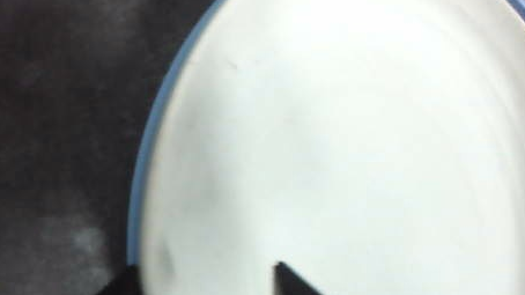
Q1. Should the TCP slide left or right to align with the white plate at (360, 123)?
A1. Right.

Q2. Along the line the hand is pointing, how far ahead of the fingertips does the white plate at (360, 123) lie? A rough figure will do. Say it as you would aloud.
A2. Eight centimetres.

